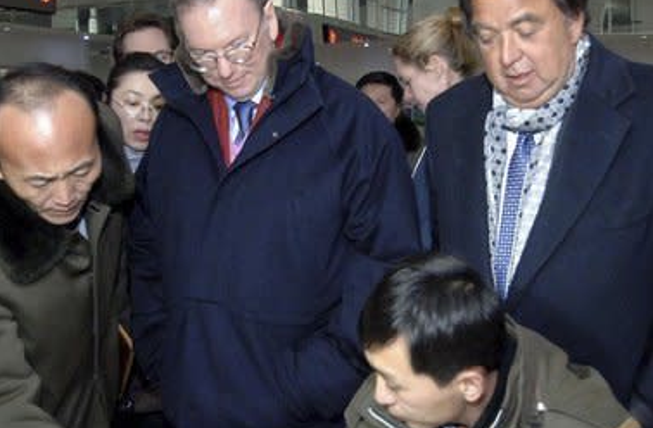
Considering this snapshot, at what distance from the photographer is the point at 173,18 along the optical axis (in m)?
1.94

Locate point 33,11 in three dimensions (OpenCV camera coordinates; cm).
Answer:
(-197, -136, 692)

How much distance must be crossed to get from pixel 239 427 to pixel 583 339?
647 mm

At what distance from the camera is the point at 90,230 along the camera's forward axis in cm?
187

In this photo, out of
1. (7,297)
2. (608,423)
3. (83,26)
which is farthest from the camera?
(83,26)

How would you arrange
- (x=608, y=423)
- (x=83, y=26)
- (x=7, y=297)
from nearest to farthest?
(x=608, y=423), (x=7, y=297), (x=83, y=26)

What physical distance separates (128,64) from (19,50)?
7.39 metres

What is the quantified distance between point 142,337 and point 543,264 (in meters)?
0.87

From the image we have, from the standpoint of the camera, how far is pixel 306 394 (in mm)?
1818

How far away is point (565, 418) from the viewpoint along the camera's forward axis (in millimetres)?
1346

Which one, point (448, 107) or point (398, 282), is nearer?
point (398, 282)

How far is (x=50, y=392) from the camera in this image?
176 centimetres

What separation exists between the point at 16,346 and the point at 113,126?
0.50 metres

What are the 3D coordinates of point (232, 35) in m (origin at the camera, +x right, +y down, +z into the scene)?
(-0.17, -0.32, 1.83)

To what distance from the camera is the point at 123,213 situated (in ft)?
6.82

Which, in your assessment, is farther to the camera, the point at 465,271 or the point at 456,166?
the point at 456,166

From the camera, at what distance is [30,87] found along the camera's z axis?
1691 mm

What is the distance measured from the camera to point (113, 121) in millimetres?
1991

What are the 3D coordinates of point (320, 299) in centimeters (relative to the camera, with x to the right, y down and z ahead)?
(-1, 16, 188)

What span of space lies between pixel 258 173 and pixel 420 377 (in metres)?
0.64

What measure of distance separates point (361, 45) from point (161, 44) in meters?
6.72

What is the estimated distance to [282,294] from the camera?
185 cm
